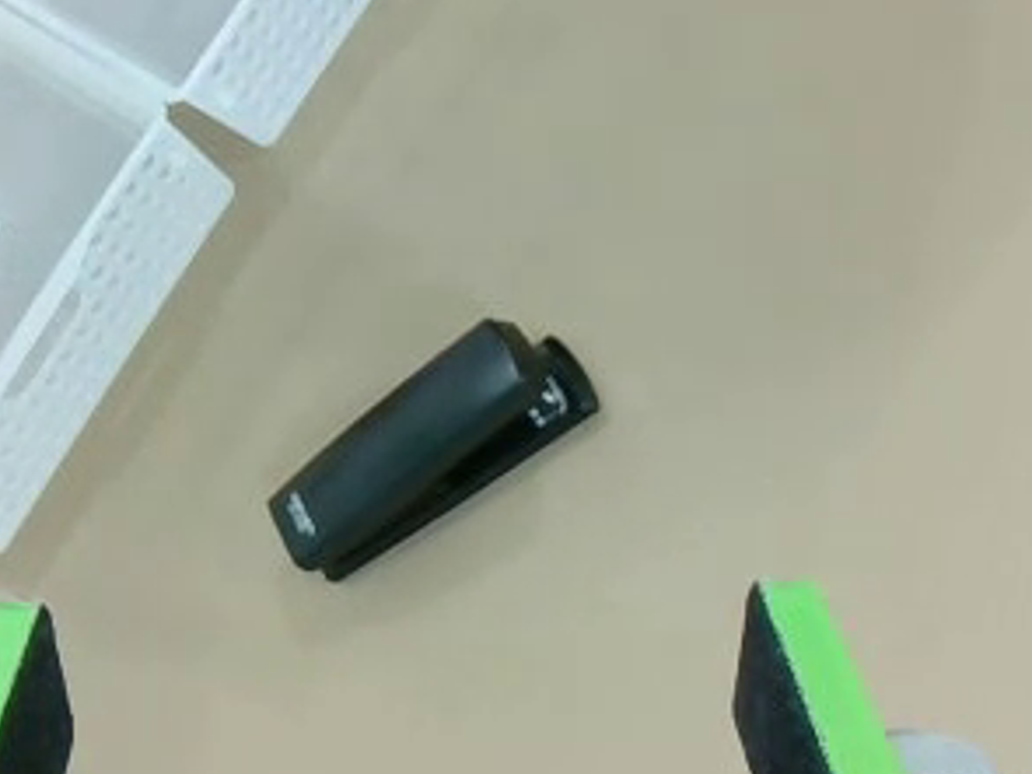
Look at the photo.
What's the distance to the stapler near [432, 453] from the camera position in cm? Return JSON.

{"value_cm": 42.2}

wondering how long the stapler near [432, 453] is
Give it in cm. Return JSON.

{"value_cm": 11.9}

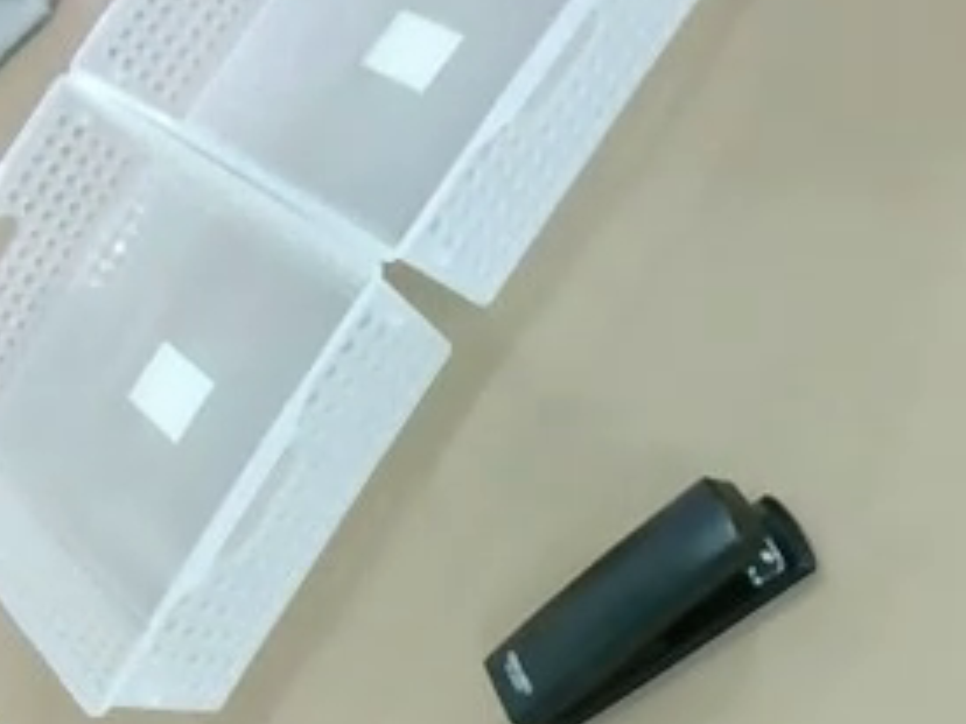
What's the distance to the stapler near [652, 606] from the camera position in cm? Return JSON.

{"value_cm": 42.1}

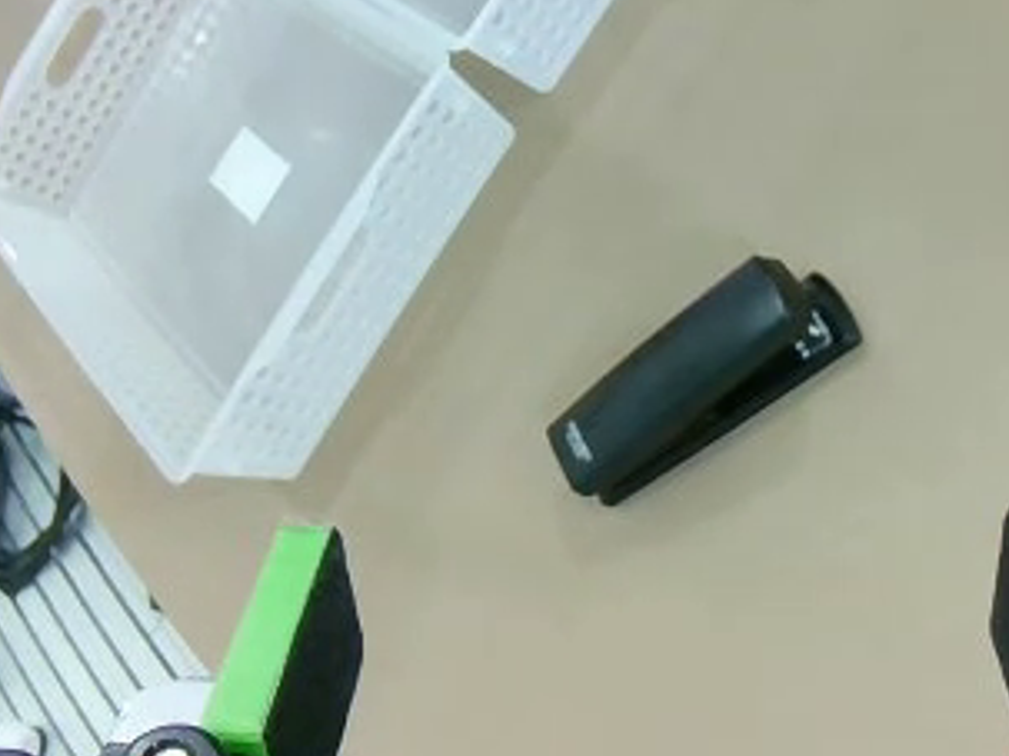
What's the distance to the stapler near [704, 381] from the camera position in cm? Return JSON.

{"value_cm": 42.2}

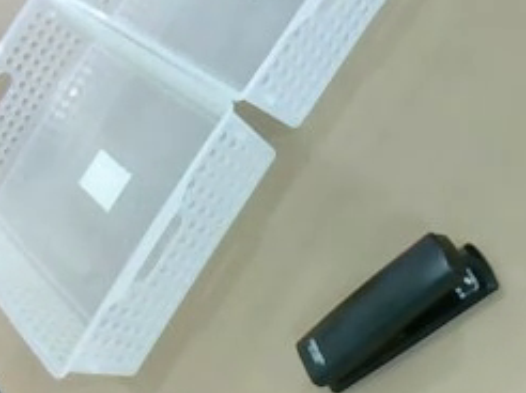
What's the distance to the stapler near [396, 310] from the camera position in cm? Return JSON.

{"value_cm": 42.1}

